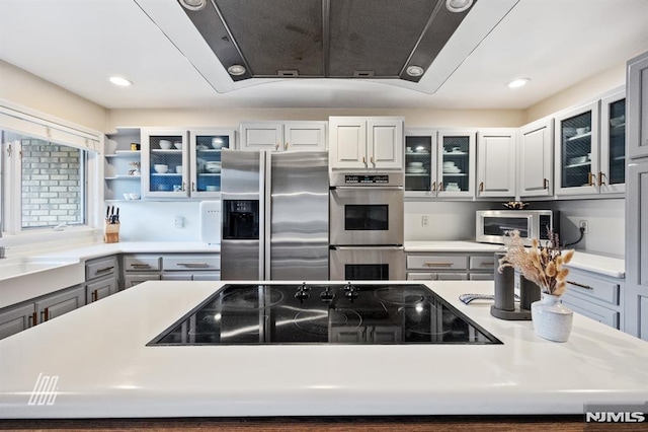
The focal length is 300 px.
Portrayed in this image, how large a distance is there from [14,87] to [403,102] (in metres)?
3.44

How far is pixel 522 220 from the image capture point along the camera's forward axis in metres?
2.84

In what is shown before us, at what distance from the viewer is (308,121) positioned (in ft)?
10.4

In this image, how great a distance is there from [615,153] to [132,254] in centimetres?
403

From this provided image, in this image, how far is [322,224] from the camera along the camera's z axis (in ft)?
8.99

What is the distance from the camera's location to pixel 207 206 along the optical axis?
10.3 ft

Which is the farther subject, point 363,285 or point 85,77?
point 85,77

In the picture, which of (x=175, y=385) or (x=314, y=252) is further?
(x=314, y=252)

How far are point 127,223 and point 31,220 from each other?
0.89 m

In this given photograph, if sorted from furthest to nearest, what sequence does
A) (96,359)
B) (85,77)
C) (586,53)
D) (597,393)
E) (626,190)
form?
1. (85,77)
2. (586,53)
3. (626,190)
4. (96,359)
5. (597,393)

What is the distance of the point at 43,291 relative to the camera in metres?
1.99

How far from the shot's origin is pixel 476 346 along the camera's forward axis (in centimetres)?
82

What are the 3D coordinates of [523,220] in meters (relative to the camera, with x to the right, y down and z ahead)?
(1.88, 0.04, 2.84)

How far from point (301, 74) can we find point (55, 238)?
311 cm

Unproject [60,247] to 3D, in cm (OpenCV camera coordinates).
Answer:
(-248, 30, 284)

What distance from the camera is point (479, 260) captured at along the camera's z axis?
284 cm

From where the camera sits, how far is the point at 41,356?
0.75 meters

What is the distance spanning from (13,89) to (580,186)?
460 centimetres

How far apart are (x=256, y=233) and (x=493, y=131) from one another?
8.57 feet

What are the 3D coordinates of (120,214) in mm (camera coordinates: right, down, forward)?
(-2348, -18, 3500)

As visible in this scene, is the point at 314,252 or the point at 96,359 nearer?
the point at 96,359

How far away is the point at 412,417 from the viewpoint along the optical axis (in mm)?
644

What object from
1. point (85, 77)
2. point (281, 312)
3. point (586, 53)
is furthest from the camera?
point (85, 77)
